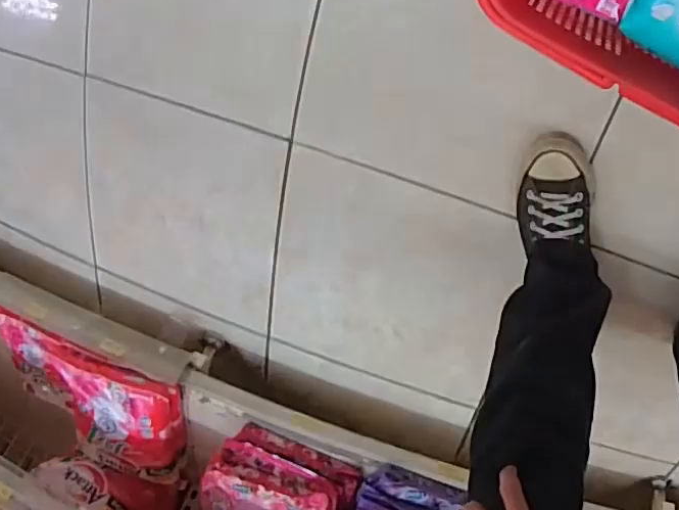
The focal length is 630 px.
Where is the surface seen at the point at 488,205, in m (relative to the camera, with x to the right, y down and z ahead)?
(0.194, -0.065, 0.807)

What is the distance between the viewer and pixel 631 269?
0.76m

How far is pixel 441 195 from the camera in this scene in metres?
0.83

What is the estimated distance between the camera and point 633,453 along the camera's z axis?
0.95m

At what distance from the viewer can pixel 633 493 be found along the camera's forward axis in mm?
987

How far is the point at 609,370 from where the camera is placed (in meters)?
0.89

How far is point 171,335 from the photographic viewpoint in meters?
1.09

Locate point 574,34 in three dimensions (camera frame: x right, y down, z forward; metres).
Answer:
(0.188, -0.190, 0.483)

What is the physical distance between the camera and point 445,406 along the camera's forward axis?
1013 mm

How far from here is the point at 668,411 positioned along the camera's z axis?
883 millimetres

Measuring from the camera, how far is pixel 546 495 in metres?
0.50

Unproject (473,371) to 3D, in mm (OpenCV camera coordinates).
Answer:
(207, 182, 956)

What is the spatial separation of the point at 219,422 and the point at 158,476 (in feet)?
0.63
